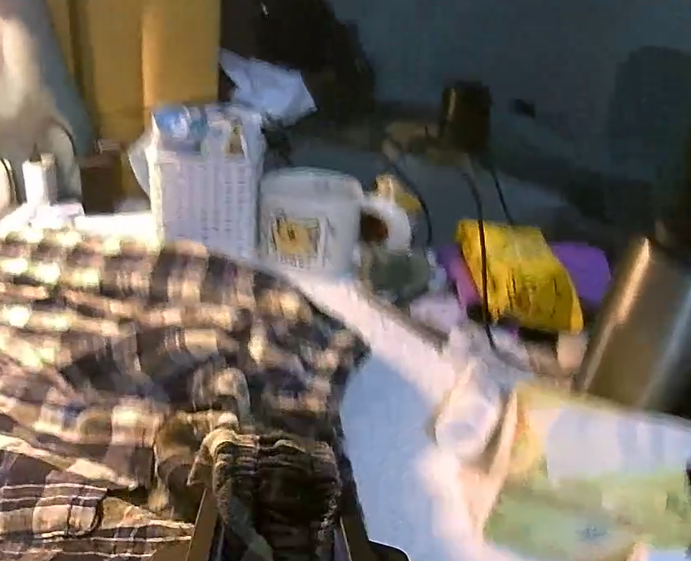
Give the depth of pixel [295, 203] relative to the camera. In millimeters, please. No need to be exact. Tell me briefly.
=> The camera depth at pixel [295, 203] is 459 mm.
Give the depth of pixel [673, 332] relative to the camera. In millimeters, please. No need to be exact. Tell me briefly.
=> The camera depth at pixel [673, 332] is 268 mm.
Give the depth of pixel [637, 156] relative to the camera. In millimeters, please. No need to be exact. Tell me briefly.
=> The camera depth at pixel [637, 156] is 673 mm.
Give the depth of pixel [260, 358] relative to the camera. In millimeters, please. No need to be exact. Tell me briefly.
=> The camera depth at pixel [260, 358] is 337 mm.
Give the depth of pixel [662, 365] relative to the camera. In millimeters, please. No need to be exact. Tell me briefly.
=> The camera depth at pixel [662, 365] is 278 mm.
Give the depth of pixel [683, 380] relative to the camera. In millimeters, please. No need to be exact. Tell me briefly.
=> The camera depth at pixel [683, 380] is 277 mm.
